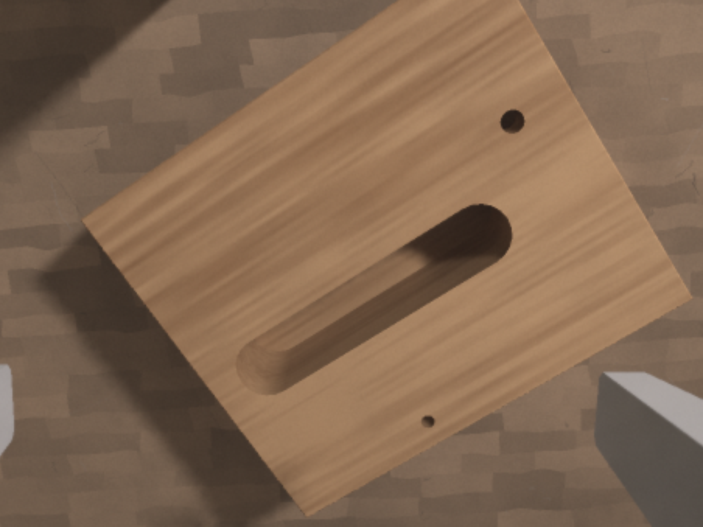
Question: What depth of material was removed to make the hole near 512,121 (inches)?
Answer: 0.5

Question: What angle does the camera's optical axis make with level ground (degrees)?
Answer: 74

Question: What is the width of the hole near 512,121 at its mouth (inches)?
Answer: 0.3

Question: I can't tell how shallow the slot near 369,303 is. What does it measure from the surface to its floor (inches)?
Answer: 1.4

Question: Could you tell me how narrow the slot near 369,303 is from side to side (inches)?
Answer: 0.7

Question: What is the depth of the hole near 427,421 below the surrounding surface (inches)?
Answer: 0.2

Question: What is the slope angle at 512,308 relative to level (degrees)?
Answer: 0

